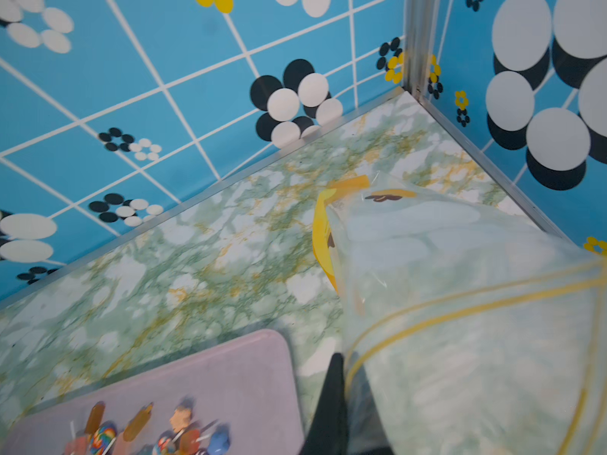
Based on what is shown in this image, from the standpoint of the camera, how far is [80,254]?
52.4 centimetres

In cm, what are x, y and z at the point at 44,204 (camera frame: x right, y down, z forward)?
(-38.5, -3.2, 43.9)

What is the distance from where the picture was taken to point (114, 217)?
0.50 m

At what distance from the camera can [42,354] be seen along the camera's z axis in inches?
16.79

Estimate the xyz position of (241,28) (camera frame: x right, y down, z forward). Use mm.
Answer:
(-80, -250, 349)

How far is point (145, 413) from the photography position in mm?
344

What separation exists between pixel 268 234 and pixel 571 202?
0.42m

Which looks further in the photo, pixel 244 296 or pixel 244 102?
pixel 244 102

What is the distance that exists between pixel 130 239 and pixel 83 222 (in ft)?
0.25

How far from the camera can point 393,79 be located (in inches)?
18.98

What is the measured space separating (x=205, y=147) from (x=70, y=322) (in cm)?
31.9

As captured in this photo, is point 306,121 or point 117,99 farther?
point 306,121

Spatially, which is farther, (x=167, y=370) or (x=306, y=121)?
(x=306, y=121)

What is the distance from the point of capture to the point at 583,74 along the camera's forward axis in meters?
0.23

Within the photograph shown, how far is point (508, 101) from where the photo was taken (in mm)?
322

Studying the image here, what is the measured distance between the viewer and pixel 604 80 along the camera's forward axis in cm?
21.3

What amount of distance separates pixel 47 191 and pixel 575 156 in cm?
72.2
